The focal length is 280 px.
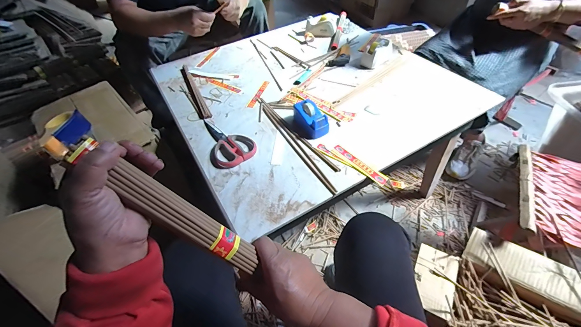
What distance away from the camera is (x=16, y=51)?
4.862 ft

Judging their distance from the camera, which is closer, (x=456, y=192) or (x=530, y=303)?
(x=530, y=303)

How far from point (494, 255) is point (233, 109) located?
29.67 inches

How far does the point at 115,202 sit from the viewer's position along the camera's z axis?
0.794 ft

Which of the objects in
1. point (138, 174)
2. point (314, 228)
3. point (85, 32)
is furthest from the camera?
point (85, 32)

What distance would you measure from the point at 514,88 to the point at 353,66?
0.546 metres

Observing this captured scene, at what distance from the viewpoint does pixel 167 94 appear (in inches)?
33.32

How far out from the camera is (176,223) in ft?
1.007

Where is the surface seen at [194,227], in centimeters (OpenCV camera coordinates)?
(-11.1, 7.4, 32.0)

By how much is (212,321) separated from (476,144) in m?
1.089

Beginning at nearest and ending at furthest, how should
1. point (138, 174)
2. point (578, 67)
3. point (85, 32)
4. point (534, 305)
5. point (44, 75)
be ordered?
point (138, 174), point (534, 305), point (44, 75), point (578, 67), point (85, 32)

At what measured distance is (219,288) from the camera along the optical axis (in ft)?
1.534

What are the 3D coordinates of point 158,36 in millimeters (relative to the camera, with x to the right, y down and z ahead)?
(-507, -489, 1063)

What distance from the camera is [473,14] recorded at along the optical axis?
1002 mm

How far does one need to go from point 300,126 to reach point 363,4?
1.694 metres

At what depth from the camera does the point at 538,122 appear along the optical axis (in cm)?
124.7

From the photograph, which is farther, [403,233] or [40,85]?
[40,85]

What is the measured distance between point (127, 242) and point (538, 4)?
112.9 centimetres

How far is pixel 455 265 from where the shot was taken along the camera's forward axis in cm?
66.6

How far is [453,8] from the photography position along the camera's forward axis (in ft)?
5.637

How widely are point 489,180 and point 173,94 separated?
1.187m

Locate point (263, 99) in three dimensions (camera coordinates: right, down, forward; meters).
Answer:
(-0.077, -0.183, 0.797)

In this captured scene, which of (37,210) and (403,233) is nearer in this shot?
(403,233)
